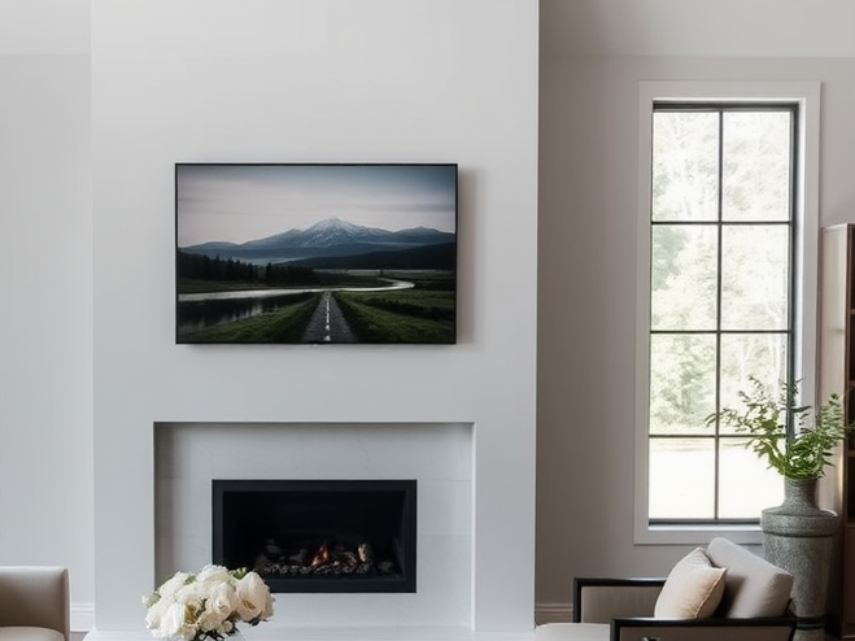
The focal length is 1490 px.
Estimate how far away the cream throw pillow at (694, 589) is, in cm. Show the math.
Endpoints: (696, 548), (696, 620)
Real span ~ 24.8 cm
Apparent span = 620 - 548 = 72 px
Distance from the camera = focal length * real span / apparent span = 1490 * 24.8 / 72 = 513.2 cm
